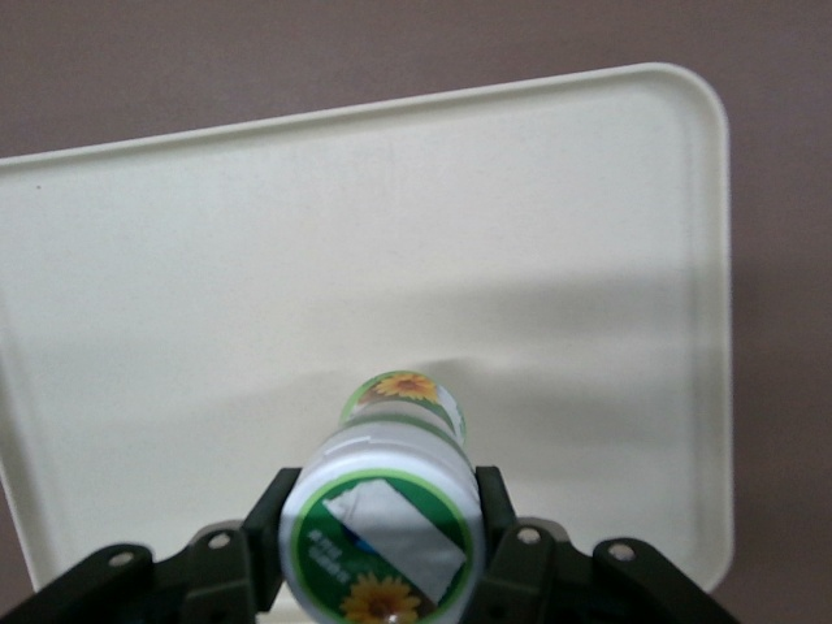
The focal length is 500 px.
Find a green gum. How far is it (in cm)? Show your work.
Pixel: (378, 527)
Opposite edges: (287, 497), (479, 497)
Span in the image = 479 - 287 = 192 px
True span: about 4.8 cm
Distance from the camera = focal length * true span / span in the image = 500 * 4.8 / 192 = 12.5 cm
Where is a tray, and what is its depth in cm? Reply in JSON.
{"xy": [196, 260], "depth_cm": 25.4}
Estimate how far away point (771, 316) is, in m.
0.243
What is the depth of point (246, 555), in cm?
10.1
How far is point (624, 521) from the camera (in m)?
0.265
